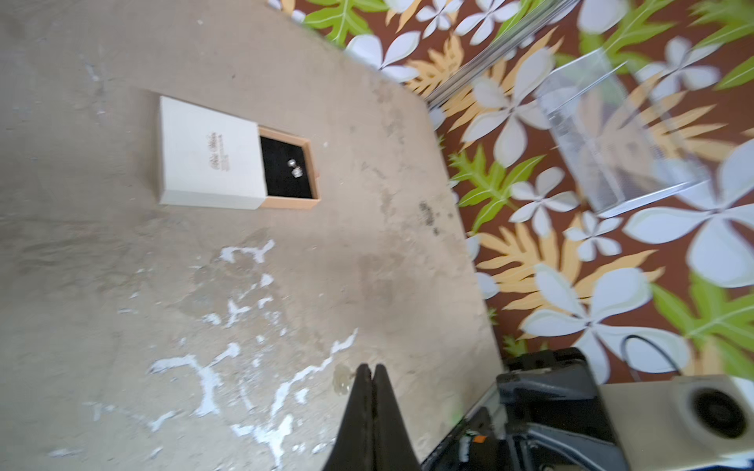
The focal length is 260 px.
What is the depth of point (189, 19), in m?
0.33
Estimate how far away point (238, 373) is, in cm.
26.1
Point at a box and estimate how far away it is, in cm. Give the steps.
Pixel: (231, 162)
Endpoints: (160, 150), (312, 159)
Size in pixels = √((312 − 160)² + (159 − 150)²) = 152 px
Physical size ≈ 17.1 cm
Distance from the camera = focal length × physical size ÷ size in pixels = 260 × 17.1 ÷ 152 = 29.2 cm
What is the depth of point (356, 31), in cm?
56.7
